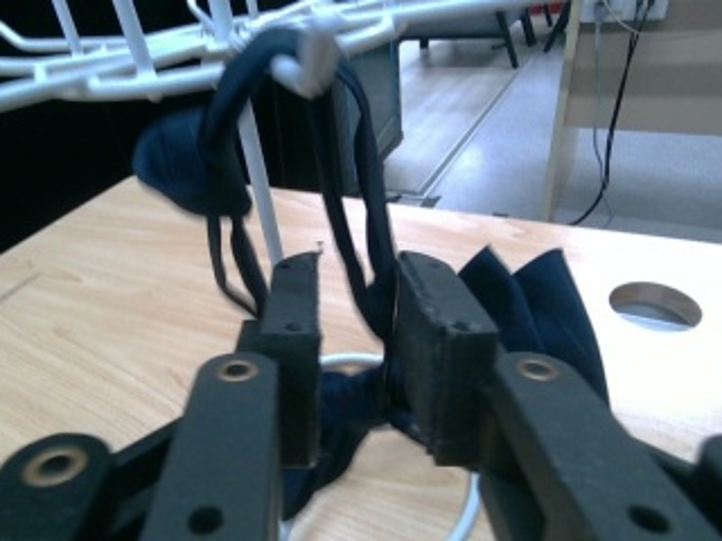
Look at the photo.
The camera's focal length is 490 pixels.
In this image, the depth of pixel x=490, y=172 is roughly 1.9 meters.
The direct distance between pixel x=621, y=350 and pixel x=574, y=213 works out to 1.4 meters.
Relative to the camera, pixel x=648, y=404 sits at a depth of 0.3 meters.
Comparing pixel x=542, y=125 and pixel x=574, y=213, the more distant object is pixel x=542, y=125.
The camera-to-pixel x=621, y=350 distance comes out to 0.3 meters.
